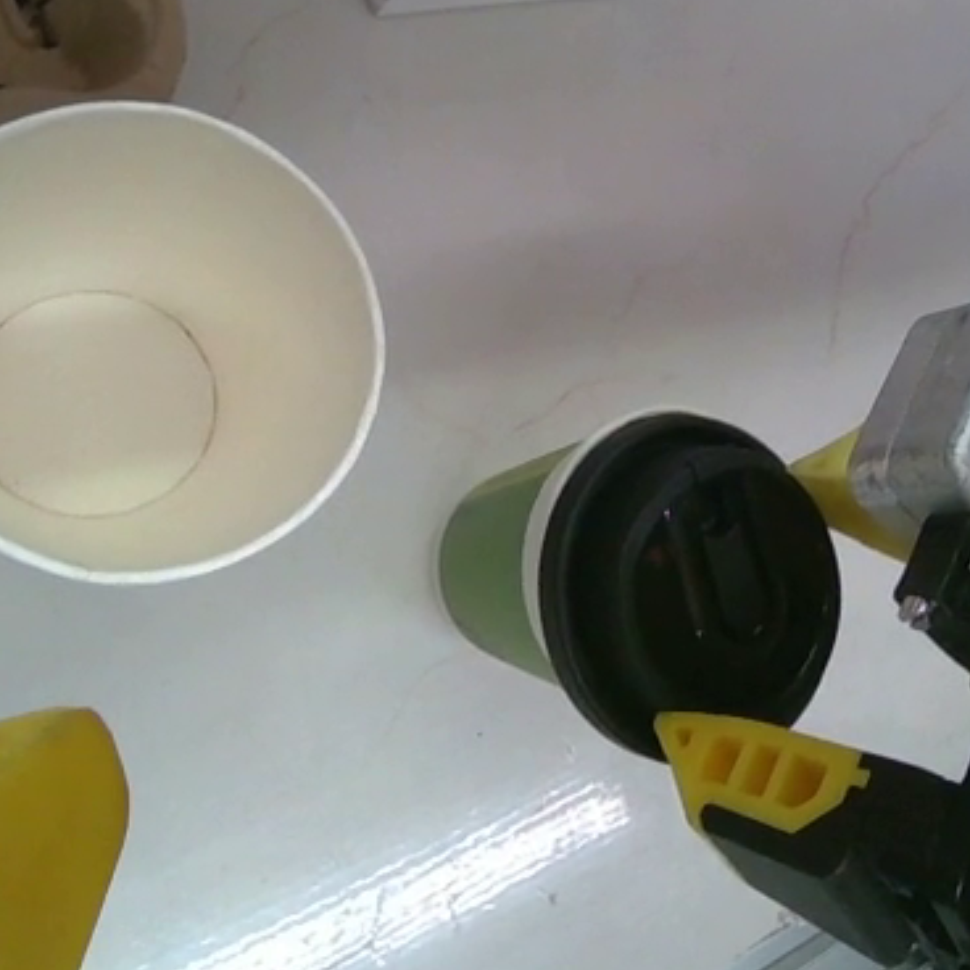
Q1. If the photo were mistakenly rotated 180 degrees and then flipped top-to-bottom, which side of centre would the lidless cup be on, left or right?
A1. right

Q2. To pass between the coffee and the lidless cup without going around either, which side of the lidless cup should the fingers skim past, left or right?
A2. right

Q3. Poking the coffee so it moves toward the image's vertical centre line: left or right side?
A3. right

